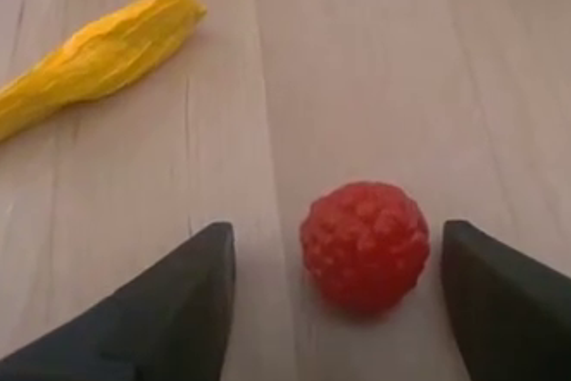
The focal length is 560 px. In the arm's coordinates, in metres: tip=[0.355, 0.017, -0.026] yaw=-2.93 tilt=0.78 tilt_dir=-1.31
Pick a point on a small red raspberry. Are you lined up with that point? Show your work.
Small red raspberry: at (364, 243)
Spot straight below the gripper: (346, 255)
Offset right in the picture ≈ 0.003 m
Offset up in the picture ≈ -0.001 m
Picture right, in the arm's axes = (cos(yaw), sin(yaw)) = (cos(-2.93), sin(-2.93)) = (-0.978, -0.210)
Picture up, in the arm's axes = (-sin(yaw), cos(yaw)) = (0.210, -0.978)
Move = offset right × picture right + offset up × picture up = 0.003 × (-0.978, -0.210) + (-0.001) × (0.210, -0.978) = (-0.003, 0.000) m
Target = tip + move = (0.355, 0.017) + (-0.003, 0.000) = (0.352, 0.017) m
Length of the move = √((-0.003)² + 0.000²) = 0.003 m
Lined up (within 0.02 m)? 0.003 < 0.02, so yes
